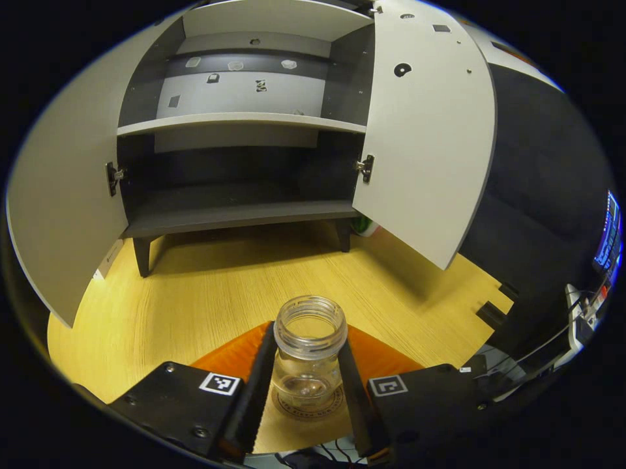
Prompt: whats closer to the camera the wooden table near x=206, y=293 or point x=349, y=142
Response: The wooden table near x=206, y=293.

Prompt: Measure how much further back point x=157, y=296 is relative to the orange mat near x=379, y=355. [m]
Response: Approximately 0.205 m.

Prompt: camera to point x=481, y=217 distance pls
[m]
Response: Approximately 0.537 m.

